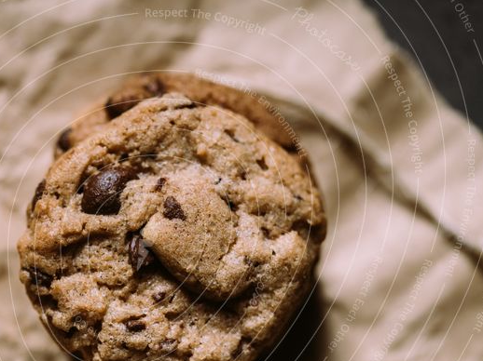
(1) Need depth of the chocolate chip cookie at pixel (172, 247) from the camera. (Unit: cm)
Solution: About 17.9 cm
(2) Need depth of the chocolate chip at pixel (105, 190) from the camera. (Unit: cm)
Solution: About 18.0 cm
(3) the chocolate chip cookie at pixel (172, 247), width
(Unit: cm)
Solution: About 6.1 cm
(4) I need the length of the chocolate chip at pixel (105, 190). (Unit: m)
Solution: About 0.013 m
